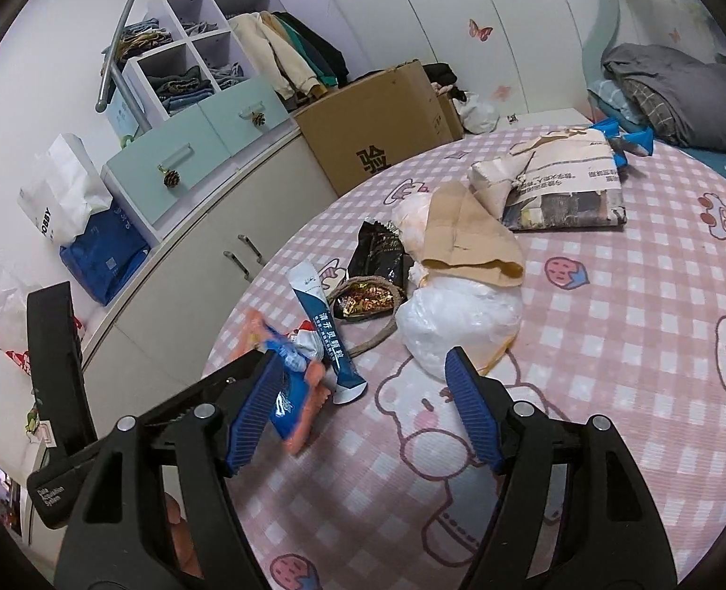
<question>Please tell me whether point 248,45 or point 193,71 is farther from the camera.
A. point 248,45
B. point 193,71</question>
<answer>A. point 248,45</answer>
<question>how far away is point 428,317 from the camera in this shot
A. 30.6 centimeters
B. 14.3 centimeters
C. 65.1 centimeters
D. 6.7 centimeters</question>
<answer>B. 14.3 centimeters</answer>
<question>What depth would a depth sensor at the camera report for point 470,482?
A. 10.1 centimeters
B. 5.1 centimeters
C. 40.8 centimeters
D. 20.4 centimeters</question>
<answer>A. 10.1 centimeters</answer>
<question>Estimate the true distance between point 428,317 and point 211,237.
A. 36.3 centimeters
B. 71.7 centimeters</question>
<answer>B. 71.7 centimeters</answer>
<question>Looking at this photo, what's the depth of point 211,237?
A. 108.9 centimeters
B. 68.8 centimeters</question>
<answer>B. 68.8 centimeters</answer>
